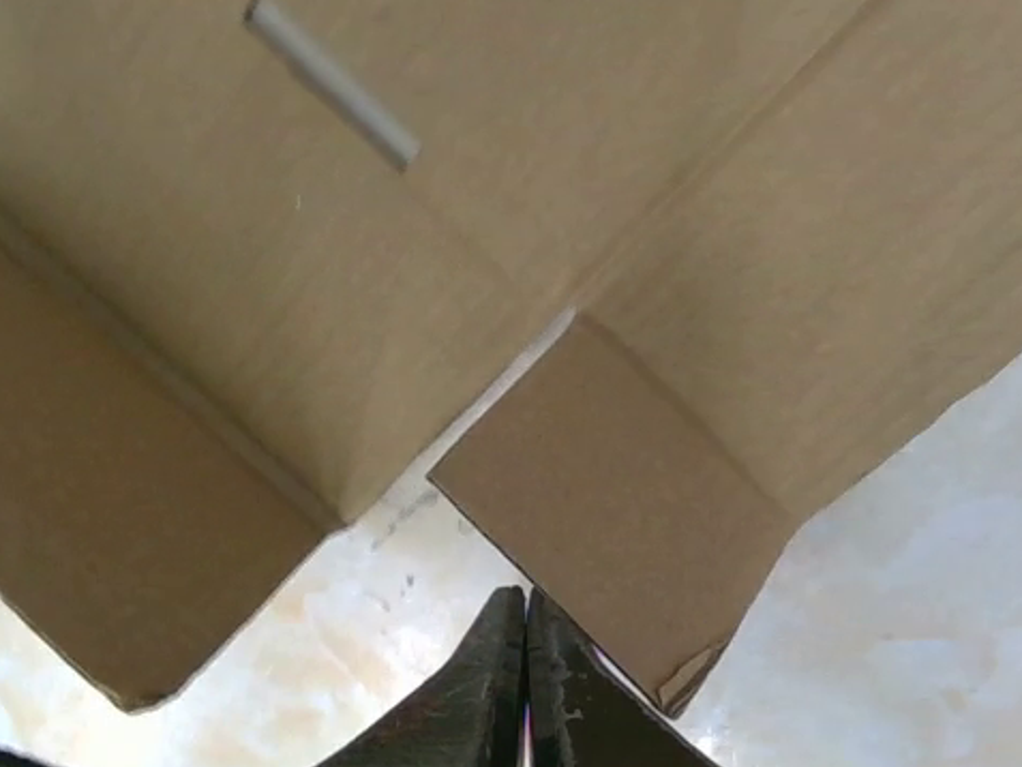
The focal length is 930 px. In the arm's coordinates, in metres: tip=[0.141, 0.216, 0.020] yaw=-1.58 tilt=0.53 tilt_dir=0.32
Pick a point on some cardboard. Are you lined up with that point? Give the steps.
Cardboard: pixel (114, 341)
Going straight down, the gripper lands at: (538, 578)
Error right in the picture ~ -0.068 m
Error up in the picture ~ 0.038 m
Picture right, in the arm's axes = (cos(yaw), sin(yaw)) = (cos(-1.58), sin(-1.58)) = (-0.009, -1.000)
Picture up, in the arm's axes = (-sin(yaw), cos(yaw)) = (1.000, -0.009)
Move = error right * picture right + error up * picture up = -0.068 * (-0.009, -1.000) + 0.038 * (1.000, -0.009) = (0.039, 0.068) m
Goal = tip + move = (0.141, 0.216) + (0.039, 0.068) = (0.180, 0.284) m
Distance to move = sqrt(0.039**2 + 0.068**2) = 0.078 m
Lined up (within 0.02 m)? 0.078 >= 0.02, so no
